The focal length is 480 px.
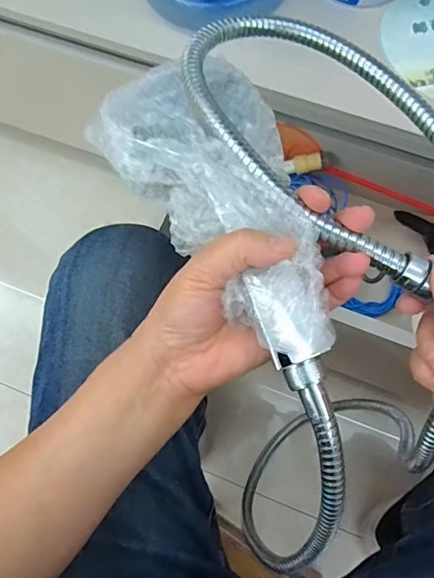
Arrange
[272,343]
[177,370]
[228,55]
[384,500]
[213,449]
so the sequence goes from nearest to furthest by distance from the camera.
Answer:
[272,343]
[177,370]
[228,55]
[384,500]
[213,449]

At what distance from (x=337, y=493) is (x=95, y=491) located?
142 mm

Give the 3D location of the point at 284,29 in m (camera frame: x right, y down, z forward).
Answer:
(0.045, -0.173, 0.331)

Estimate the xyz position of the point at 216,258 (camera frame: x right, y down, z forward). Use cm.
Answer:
(0.0, -1.6, 25.3)

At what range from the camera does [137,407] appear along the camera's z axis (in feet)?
0.912

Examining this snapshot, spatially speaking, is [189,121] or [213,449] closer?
[189,121]

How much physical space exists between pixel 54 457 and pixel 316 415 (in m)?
0.150

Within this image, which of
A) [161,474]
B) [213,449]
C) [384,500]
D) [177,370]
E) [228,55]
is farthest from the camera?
[213,449]

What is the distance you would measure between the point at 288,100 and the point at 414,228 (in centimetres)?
27.8

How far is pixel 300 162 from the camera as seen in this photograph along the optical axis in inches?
29.54

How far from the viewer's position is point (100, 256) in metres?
0.379

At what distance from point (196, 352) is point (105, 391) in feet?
0.195

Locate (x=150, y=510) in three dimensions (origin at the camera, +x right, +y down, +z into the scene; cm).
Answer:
(-5.3, 17.8, 37.7)

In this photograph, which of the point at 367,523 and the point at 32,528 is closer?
the point at 32,528

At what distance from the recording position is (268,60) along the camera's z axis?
65.5 centimetres

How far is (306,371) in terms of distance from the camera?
0.254 m

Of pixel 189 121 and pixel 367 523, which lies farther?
pixel 367 523

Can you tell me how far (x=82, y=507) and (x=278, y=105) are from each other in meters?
0.602

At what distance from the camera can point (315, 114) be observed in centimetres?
71.4

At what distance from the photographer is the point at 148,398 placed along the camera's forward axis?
278 millimetres

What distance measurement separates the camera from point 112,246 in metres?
0.386

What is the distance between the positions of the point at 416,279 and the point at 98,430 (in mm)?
196

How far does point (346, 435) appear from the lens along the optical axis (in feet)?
2.513
